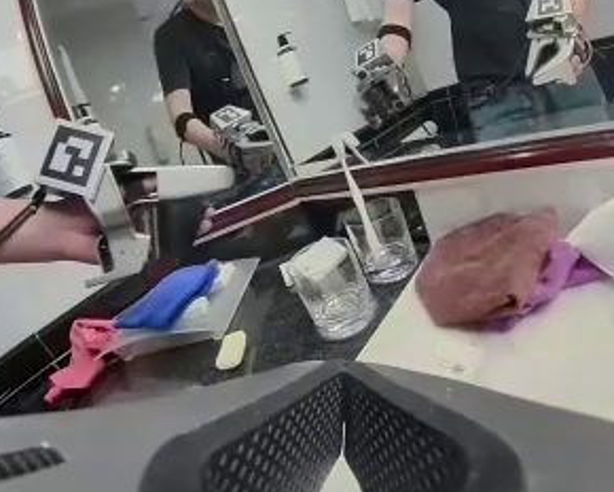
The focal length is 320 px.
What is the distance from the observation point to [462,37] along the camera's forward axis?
0.701m

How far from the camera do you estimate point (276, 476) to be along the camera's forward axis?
0.075 meters

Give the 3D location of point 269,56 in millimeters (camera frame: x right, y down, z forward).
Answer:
(-124, -564, 856)

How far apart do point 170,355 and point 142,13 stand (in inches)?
76.90

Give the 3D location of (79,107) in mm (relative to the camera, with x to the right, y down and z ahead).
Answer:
(-557, -311, 648)

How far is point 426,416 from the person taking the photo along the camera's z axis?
70mm

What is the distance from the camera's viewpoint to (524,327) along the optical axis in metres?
0.252

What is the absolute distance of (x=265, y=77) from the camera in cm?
85.3

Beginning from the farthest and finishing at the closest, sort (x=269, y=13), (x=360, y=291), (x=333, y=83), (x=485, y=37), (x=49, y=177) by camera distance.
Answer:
(x=333, y=83), (x=269, y=13), (x=485, y=37), (x=360, y=291), (x=49, y=177)

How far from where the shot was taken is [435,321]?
1.017ft

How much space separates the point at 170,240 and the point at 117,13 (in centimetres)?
193.0

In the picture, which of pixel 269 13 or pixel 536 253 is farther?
pixel 269 13

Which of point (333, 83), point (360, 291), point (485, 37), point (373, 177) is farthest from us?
point (333, 83)

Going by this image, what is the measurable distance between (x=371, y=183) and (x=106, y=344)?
20.21 inches

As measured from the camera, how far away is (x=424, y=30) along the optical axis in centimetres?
139.4

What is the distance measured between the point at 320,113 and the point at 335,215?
24.26 inches

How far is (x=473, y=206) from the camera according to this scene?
356 mm

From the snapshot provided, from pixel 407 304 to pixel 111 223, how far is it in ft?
1.048

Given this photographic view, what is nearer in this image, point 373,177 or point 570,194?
point 570,194

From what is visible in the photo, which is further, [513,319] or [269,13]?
[269,13]

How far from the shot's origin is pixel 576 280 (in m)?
0.248

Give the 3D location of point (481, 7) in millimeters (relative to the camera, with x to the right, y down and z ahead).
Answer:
(443, -609, 604)

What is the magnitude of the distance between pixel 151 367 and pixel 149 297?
112 mm
